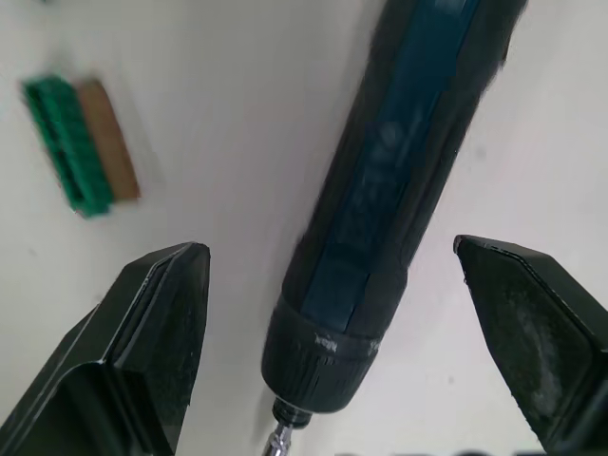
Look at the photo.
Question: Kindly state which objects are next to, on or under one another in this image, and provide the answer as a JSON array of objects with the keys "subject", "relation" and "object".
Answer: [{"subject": "screwdriver", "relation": "on", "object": "pale surface"}, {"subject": "green piece", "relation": "next to", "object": "brown piece"}, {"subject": "green piece", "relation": "on", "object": "pale surface"}]

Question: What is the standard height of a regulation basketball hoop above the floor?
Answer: The rim of a regulation basketball hoop stands 10 feet, or about 3.05 metres, above the floor.

Question: distance camera the screwdriver seen at <399, 180>
Measure in centimeters. Format: JSON
Answer: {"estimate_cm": 10.8}

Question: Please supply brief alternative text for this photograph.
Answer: Screwdriver between black gripper fingers

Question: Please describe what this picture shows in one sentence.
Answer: A dark-handled screwdriver lies on a pale surface between two black gripper fingers, with a small green and brown object to the upper left.

Question: Which has more distance from the camera: pixel <451, 92> or pixel <116, 124>? Format: JSON
Answer: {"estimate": "pixel <116, 124>"}

